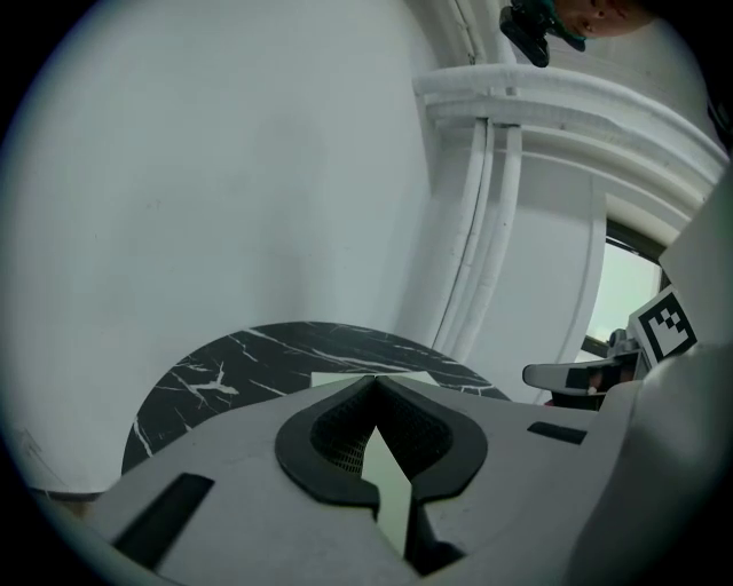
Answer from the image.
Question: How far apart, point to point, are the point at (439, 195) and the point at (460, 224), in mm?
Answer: 408

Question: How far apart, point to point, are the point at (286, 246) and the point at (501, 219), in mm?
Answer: 883

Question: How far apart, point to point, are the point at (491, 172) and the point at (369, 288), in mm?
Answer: 963

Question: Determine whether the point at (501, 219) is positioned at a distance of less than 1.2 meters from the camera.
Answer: Yes.

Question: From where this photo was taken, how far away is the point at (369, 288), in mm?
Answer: 815

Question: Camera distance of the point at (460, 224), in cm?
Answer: 75.6

